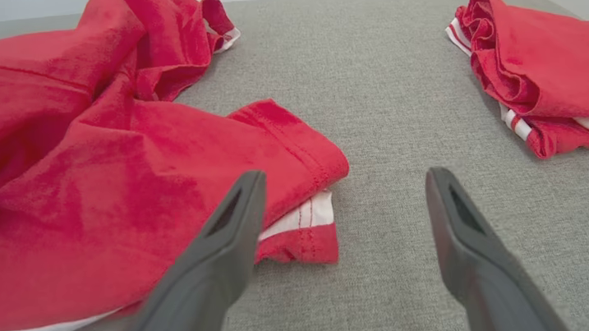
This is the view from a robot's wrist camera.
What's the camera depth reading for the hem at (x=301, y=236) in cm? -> That's 17.7cm.
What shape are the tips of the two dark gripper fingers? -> Narrow with rounded ends
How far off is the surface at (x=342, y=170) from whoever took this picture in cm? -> Depth: 19.3cm.
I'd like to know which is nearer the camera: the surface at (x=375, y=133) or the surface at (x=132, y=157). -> I'd say the surface at (x=132, y=157).
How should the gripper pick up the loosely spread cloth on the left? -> Pinch a raised fold or edge of the fabric and lift it gently.
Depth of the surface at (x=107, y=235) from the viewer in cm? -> Approximately 19.7cm.
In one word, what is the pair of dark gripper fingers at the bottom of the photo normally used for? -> Grasping
